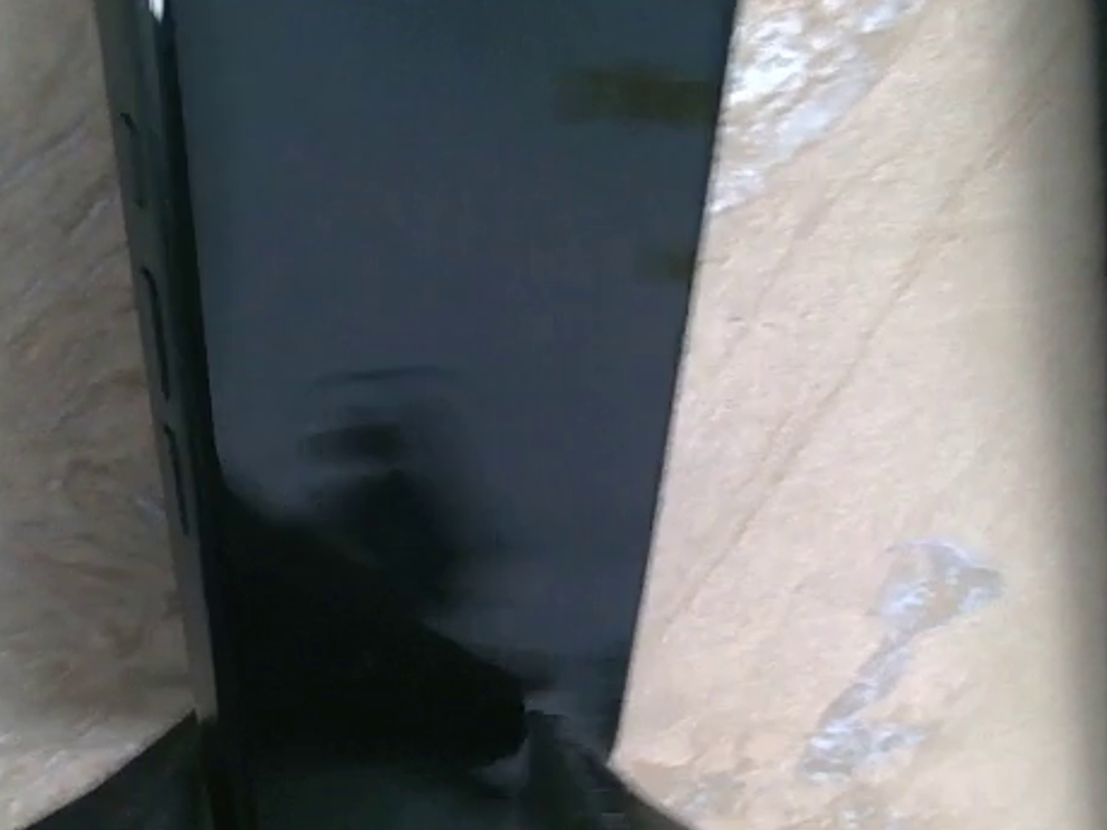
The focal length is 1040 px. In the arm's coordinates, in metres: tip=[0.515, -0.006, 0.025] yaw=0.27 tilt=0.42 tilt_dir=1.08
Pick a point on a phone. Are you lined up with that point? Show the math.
Phone: at (415, 143)
Where the gripper would land: (379, 724)
Offset right in the image ≈ 0.003 m
Offset up in the image ≈ 0.079 m
Image right, in the arm's axes = (cos(yaw), sin(yaw)) = (cos(0.27), sin(0.27)) = (0.964, 0.267)
Image up, in the arm's axes = (-sin(yaw), cos(yaw)) = (-0.267, 0.964)
Move = offset right × image right + offset up × image up = 0.003 × (0.964, 0.267) + 0.079 × (-0.267, 0.964) = (-0.018, 0.077) m
Target = tip + move = (0.515, -0.006) + (-0.018, 0.077) = (0.497, 0.071) m
Length of the move = √((-0.018)² + 0.077²) = 0.079 m
Lined up (within 0.02 m)? 0.079 ≥ 0.02, so no
